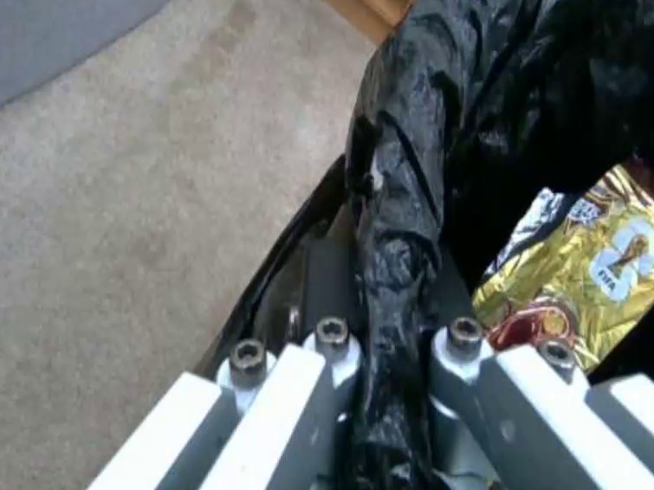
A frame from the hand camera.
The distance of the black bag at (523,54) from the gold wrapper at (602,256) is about 9 centimetres.
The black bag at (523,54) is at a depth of 16 centimetres.
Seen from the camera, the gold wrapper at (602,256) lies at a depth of 20 centimetres.
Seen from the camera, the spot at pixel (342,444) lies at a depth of 9 centimetres.
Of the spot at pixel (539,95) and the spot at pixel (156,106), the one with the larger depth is the spot at pixel (156,106).
